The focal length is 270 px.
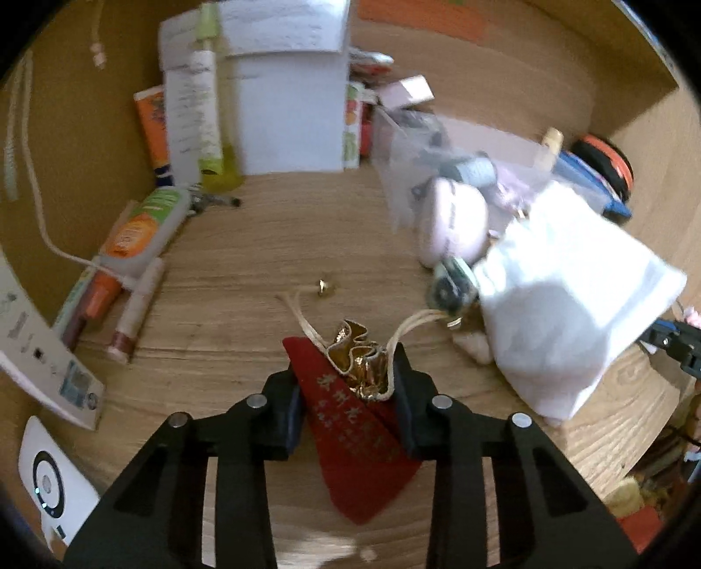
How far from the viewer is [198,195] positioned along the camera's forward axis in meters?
0.232

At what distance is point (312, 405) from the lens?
93mm

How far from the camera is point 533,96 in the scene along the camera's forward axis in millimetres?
318

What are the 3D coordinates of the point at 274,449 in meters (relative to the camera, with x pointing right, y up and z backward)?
(-0.021, -0.048, -0.064)

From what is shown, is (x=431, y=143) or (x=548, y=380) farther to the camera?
(x=431, y=143)

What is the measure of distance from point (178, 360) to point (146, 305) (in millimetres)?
50

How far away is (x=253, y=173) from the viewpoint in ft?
0.955

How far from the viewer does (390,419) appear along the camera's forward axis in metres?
0.093

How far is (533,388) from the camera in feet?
0.342

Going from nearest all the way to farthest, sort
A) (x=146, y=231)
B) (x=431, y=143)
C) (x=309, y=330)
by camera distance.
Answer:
1. (x=309, y=330)
2. (x=146, y=231)
3. (x=431, y=143)

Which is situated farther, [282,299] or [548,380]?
[282,299]

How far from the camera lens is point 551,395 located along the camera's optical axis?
0.095m

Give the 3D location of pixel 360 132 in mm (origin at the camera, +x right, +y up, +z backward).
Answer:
(13, 181, -287)

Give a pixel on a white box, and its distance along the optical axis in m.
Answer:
(291, 101), 0.236 m

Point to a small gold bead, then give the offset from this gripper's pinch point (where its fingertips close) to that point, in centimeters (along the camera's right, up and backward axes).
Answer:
(325, 287), offset (-1.5, 3.2, -4.0)

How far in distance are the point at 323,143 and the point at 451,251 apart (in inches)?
8.15

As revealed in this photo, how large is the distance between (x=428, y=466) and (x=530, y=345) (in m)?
0.072

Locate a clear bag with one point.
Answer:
(460, 153)

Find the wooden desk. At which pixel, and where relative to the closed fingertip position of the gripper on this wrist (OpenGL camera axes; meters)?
(246, 315), offset (-0.062, 0.015, -0.021)

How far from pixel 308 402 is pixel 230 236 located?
16.2 cm

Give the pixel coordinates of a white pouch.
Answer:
(565,306)

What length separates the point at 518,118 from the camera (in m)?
0.357

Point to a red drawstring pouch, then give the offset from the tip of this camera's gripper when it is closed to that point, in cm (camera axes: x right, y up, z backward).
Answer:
(363,446), offset (0.5, -2.4, 4.6)
